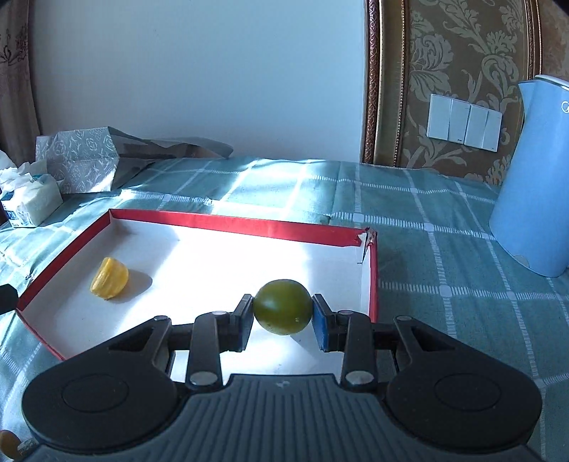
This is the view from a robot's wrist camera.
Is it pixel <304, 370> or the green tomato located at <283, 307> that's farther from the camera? I think pixel <304, 370>.
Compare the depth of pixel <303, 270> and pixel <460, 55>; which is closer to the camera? The nearer one is pixel <303, 270>.
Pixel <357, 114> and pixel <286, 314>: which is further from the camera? It's pixel <357, 114>.
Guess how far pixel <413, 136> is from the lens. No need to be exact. The depth is 45cm.
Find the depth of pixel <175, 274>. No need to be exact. Pixel <175, 274> sits about 24cm away.
